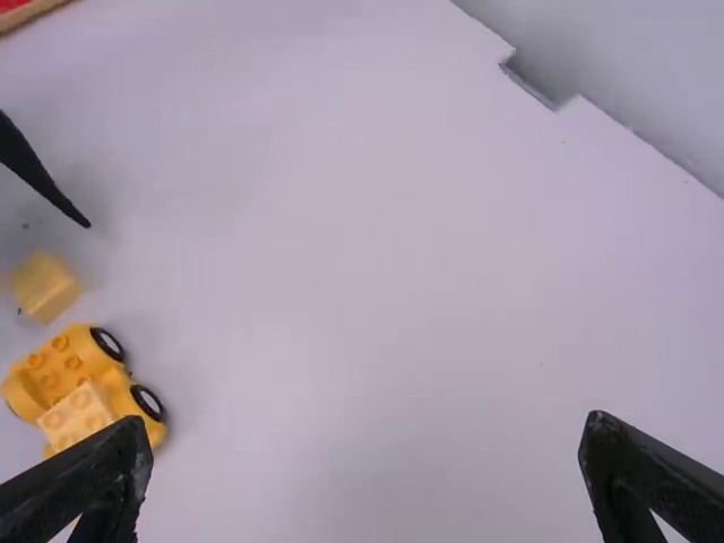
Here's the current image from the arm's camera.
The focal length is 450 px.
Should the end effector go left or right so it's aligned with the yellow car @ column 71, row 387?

Left.

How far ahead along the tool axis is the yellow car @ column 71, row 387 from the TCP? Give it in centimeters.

~13.6 cm.

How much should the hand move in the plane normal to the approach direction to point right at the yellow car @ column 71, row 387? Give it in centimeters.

17.5 cm left / 10.1 cm down.

